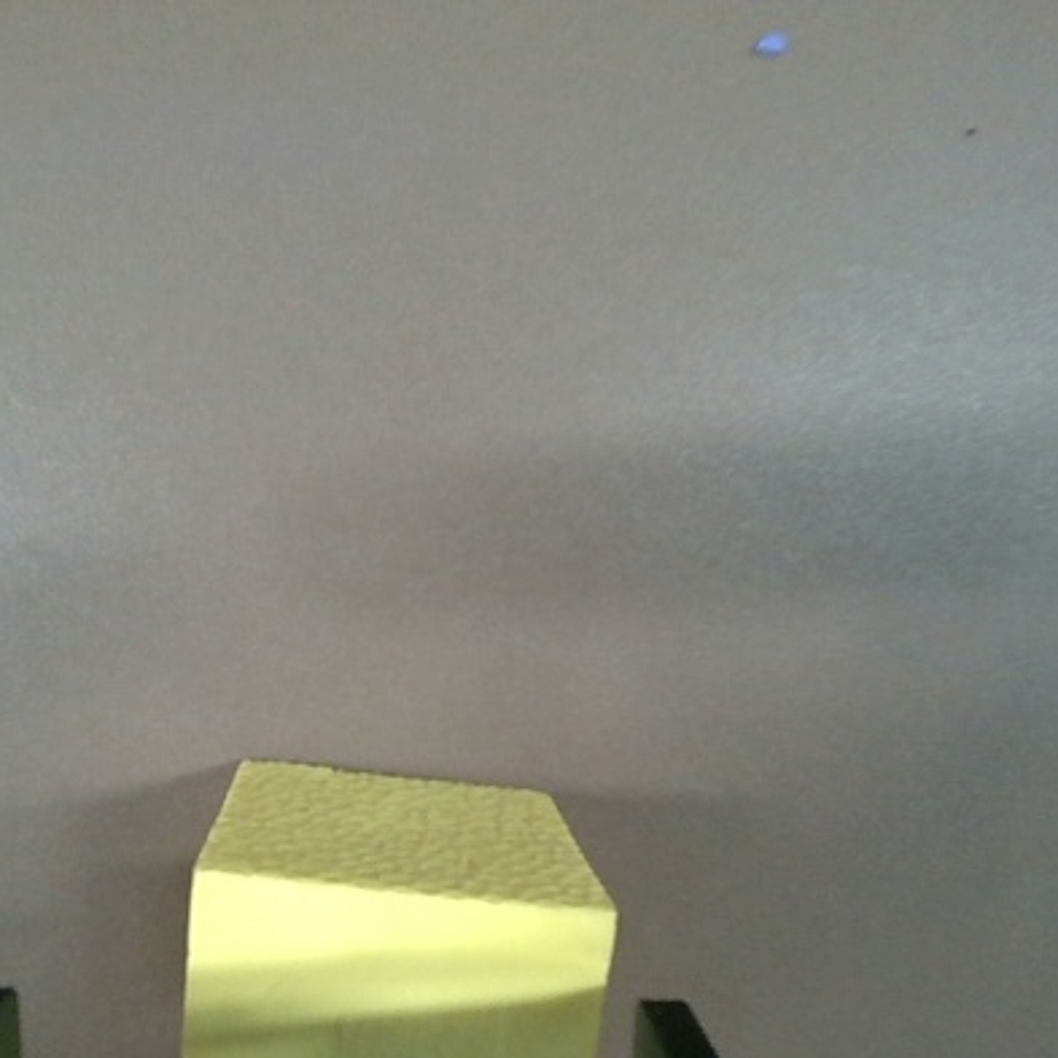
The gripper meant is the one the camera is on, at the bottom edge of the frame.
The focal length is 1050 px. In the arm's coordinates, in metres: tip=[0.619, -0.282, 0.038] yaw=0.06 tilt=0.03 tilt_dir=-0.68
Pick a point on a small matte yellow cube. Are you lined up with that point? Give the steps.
Small matte yellow cube: at (399, 940)
Going straight down, the gripper lands at: (328, 1052)
Gap right in the picture ≈ 0.011 m
Gap up in the picture ≈ 0.025 m
Picture right, in the arm's axes = (cos(yaw), sin(yaw)) = (cos(0.06), sin(0.06)) = (0.998, 0.060)
Picture up, in the arm's axes = (-sin(yaw), cos(yaw)) = (-0.060, 0.998)
Move = gap right × picture right + gap up × picture up = 0.011 × (0.998, 0.060) + 0.025 × (-0.060, 0.998) = (0.009, 0.026) m
Target = tip + move = (0.619, -0.282) + (0.009, 0.026) = (0.628, -0.256) m
Distance to move = √(0.009² + 0.026²) = 0.028 m
Lined up (within 0.02 m)? 0.028 ≥ 0.02, so no
